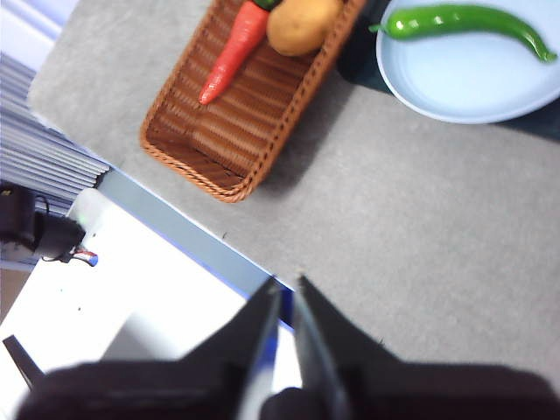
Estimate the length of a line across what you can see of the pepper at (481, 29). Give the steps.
Actual size ≈ 14.0 cm
Opposite edges: (390, 15), (540, 38)
Size in pixels = √((540 − 390)² + (38 − 15)²) = 152 px
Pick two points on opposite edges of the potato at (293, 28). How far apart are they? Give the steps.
Actual size ≈ 7.0 cm
Opposite edges: (267, 28), (331, 28)
Size in pixels = 331 − 267 = 64 px
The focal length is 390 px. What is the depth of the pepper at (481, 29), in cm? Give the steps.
Depth = focal length × actual size / size in pixels = 390 × 14.0 / 152 = 35.9 cm
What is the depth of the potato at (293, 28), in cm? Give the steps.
Depth = focal length × actual size / size in pixels = 390 × 7.0 / 64 = 42.7 cm
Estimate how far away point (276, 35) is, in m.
0.433
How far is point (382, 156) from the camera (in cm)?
41.8
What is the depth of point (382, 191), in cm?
40.9
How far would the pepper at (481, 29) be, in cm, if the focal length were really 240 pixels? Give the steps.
Depth = focal length × actual size / size in pixels = 240 × 14.0 / 152 = 22.1 cm
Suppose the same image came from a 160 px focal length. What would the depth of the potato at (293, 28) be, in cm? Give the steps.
Depth = focal length × actual size / size in pixels = 160 × 7.0 / 64 = 17.5 cm
